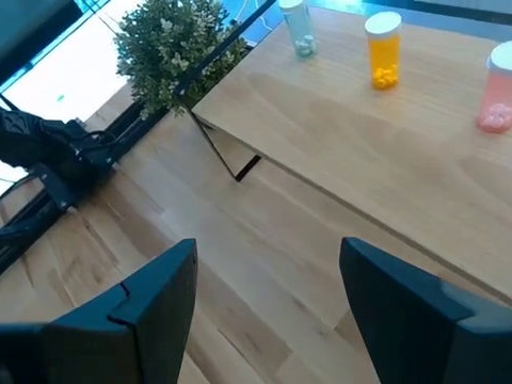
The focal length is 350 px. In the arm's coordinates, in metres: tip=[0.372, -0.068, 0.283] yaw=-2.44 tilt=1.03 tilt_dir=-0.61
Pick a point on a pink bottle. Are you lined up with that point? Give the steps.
Pink bottle: at (506, 88)
Spot straight below the gripper: (347, 345)
Gap right in the image ≈ 0.130 m
Gap up in the image ≈ 0.134 m
Image right, in the arm's axes = (cos(yaw), sin(yaw)) = (cos(-2.44), sin(-2.44)) = (-0.764, -0.645)
Image up, in the arm's axes = (-sin(yaw), cos(yaw)) = (0.645, -0.764)
Move = gap right * image right + gap up * image up = 0.130 * (-0.764, -0.645) + 0.134 * (0.645, -0.764) = (-0.013, -0.186) m
New position = tip + move = (0.372, -0.068) + (-0.013, -0.186) = (0.359, -0.254) m
Length of the move = sqrt((-0.013)^2 + (-0.186)^2) = 0.186 m
Lined up (within 0.02 m)? 0.186 >= 0.02, so no
